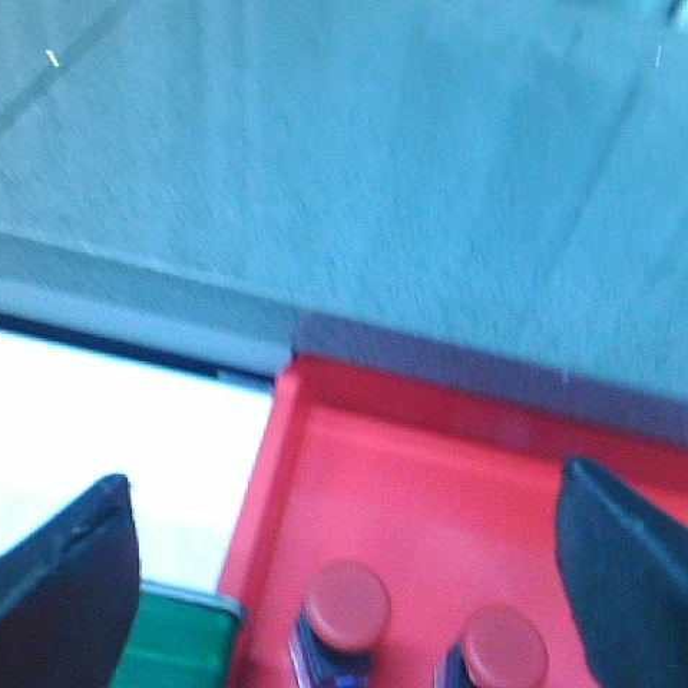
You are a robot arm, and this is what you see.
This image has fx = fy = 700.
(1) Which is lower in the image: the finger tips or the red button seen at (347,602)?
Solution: In the image, the red button seen at (347,602) appears lower than the finger tips.
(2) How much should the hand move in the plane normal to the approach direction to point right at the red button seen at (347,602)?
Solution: Go 1 mm left and 148 mm down.
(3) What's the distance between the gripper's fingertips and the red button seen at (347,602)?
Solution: It measures 208 mm.
